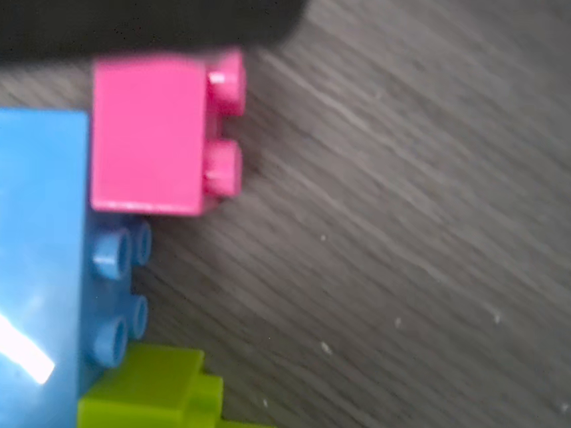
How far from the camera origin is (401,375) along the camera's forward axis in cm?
10.6

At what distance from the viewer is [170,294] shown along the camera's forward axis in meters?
0.104

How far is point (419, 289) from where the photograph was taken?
4.14 inches

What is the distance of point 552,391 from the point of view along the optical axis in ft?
0.350

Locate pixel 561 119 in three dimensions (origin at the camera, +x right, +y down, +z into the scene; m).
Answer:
(0.056, -0.018, 0.103)

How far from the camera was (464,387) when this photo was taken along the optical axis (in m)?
0.106

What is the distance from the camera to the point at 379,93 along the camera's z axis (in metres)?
0.103

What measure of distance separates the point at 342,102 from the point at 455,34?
0.087 ft

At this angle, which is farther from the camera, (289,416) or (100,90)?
(289,416)

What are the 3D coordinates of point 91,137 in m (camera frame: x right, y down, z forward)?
(-0.033, -0.012, 0.070)

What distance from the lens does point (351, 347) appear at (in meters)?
0.106

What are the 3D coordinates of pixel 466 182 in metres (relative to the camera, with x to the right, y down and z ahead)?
(0.038, -0.006, 0.104)

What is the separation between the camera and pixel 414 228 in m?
0.104

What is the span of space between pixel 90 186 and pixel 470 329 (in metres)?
0.085

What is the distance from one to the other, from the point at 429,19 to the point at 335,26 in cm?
2.0

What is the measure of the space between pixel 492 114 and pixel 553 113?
0.012 m

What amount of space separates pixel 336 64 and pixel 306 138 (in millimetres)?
16

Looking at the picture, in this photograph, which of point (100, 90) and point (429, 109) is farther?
point (429, 109)

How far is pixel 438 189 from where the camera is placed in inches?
4.09

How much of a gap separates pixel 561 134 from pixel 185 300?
0.088 meters

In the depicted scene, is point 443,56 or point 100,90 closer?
point 100,90
